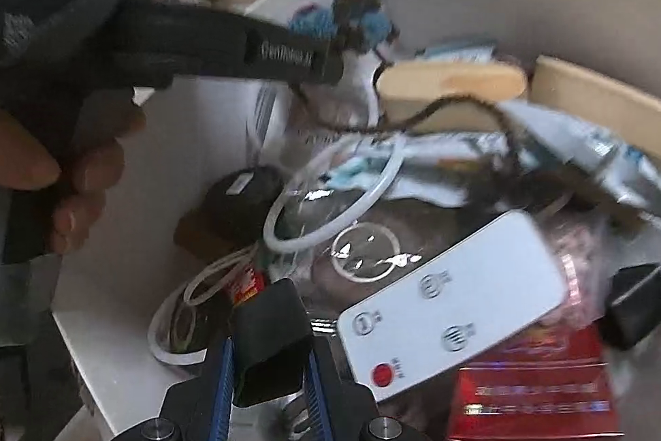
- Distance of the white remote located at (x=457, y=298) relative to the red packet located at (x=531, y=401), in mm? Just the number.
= 46
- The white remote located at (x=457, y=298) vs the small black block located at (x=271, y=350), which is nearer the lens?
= small black block
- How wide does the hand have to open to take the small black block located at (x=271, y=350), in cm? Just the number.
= 2.3
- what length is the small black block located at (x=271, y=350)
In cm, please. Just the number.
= 3.5
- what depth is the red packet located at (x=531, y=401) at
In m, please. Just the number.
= 0.103
